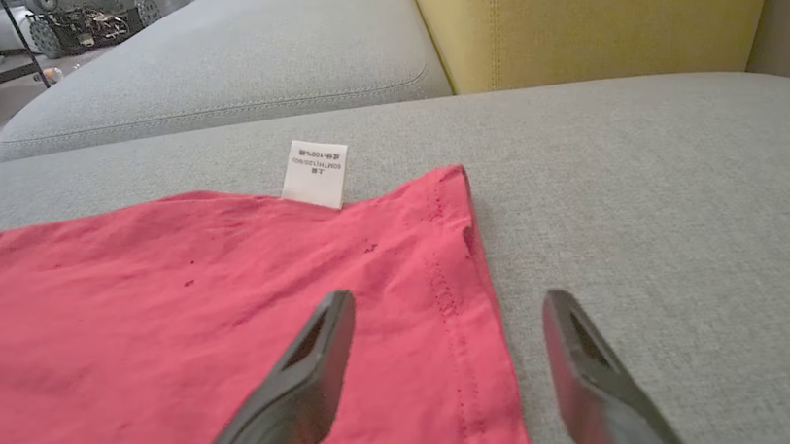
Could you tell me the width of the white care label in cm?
2.6
